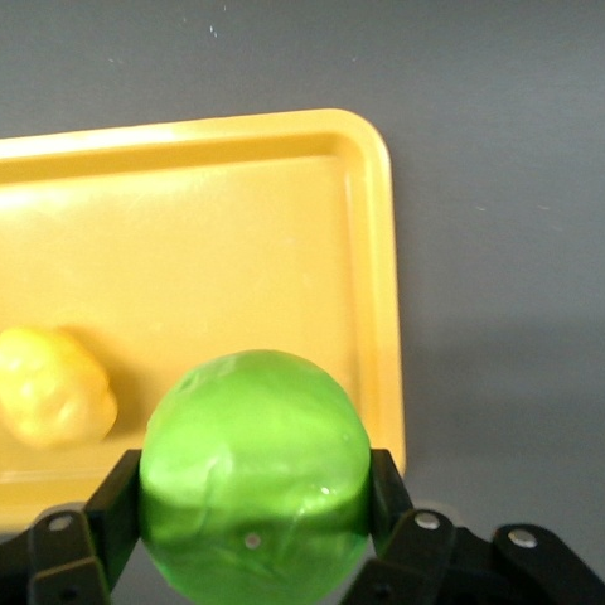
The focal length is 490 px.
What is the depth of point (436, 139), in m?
0.324
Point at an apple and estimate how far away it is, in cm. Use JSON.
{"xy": [252, 473], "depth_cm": 12.0}
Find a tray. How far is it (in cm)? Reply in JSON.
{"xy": [188, 252], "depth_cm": 32.9}
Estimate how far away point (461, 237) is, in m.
0.333
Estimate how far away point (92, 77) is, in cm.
31.7
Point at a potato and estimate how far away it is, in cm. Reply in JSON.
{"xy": [49, 386], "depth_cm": 28.5}
